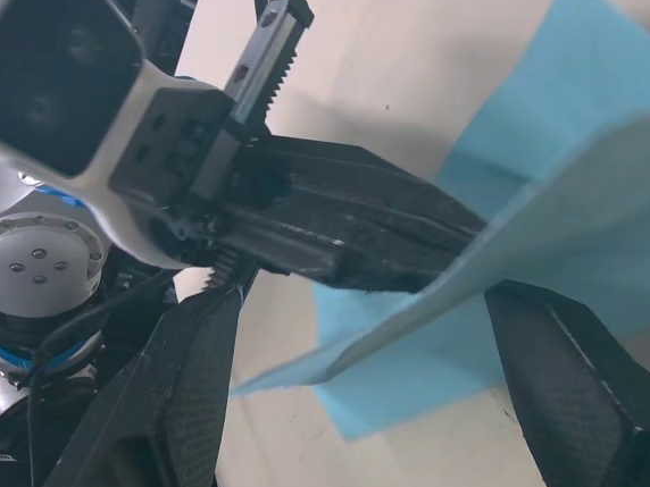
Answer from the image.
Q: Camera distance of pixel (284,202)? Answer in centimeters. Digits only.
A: 10.6
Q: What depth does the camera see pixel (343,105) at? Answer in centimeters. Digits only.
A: 22.0
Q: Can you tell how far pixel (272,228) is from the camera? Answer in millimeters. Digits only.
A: 105
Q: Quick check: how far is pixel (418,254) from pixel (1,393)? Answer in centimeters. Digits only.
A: 26.7
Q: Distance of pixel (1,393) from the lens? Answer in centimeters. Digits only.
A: 24.4
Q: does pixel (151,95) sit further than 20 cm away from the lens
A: Nope.
